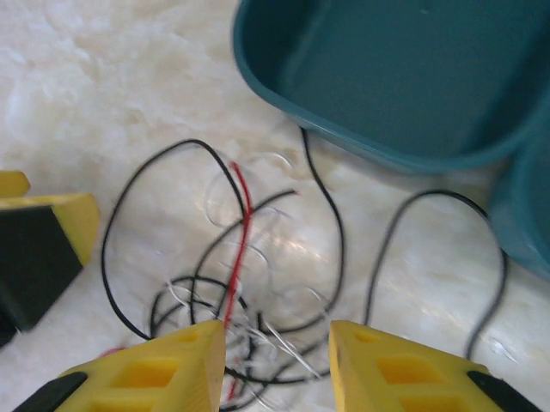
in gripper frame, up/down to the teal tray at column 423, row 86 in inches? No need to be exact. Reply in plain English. About 2 in up.
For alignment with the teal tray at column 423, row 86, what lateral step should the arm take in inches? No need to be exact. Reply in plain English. Probably 4 in right.
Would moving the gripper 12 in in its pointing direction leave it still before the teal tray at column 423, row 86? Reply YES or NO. NO
